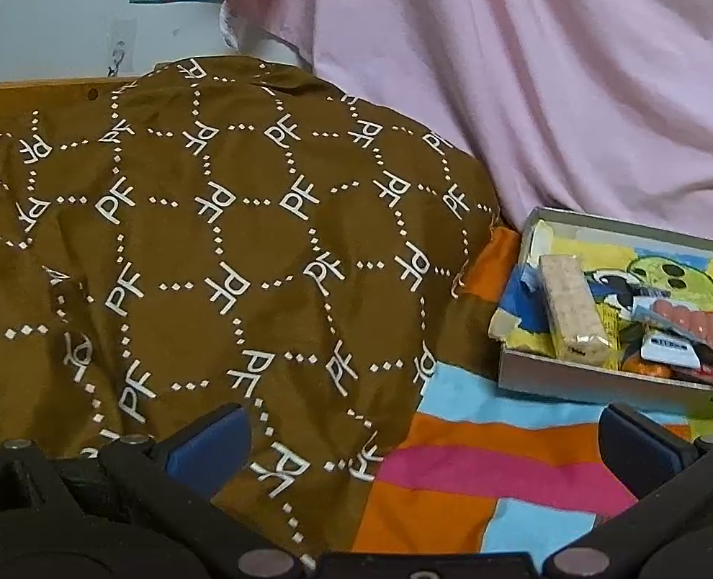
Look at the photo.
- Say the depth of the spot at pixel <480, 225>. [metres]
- Close to 0.487 m.
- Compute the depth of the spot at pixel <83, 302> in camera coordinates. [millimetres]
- It's 325 mm away.
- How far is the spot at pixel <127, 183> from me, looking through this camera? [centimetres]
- The camera is 37.6 cm from the spot at pixel <127, 183>.
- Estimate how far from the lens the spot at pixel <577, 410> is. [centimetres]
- That's 36.0 cm.
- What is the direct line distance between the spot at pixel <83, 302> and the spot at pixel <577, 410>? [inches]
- Approximately 13.8 in.
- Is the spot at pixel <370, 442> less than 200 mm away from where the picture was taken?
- no
